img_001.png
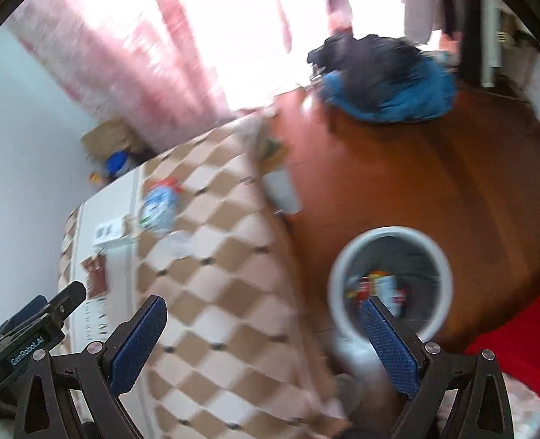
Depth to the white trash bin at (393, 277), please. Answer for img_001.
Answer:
about 53.2 centimeters
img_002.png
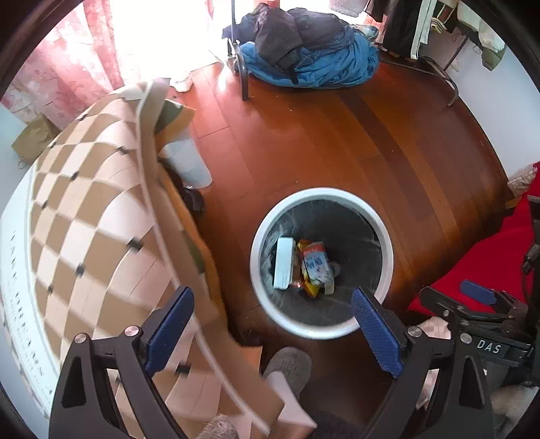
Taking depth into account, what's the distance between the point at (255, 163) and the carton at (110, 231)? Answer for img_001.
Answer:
about 31.2 centimeters
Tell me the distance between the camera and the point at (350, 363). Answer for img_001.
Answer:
about 54.9 centimeters
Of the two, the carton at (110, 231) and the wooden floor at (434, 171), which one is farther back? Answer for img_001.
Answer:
the wooden floor
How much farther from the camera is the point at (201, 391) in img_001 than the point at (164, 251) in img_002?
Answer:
5.3 centimeters
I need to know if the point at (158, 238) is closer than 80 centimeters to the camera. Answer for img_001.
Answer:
yes
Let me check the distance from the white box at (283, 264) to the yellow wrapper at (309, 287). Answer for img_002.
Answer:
about 9.5 centimeters
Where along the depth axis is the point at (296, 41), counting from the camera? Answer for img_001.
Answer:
about 74.3 centimeters
